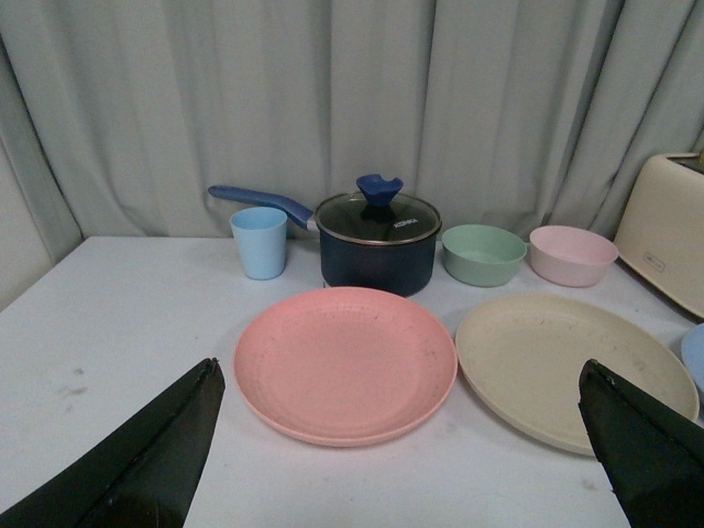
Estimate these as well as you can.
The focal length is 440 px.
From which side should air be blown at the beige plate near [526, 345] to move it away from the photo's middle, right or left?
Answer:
Left.
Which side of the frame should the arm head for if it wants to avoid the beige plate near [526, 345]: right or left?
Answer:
Left.
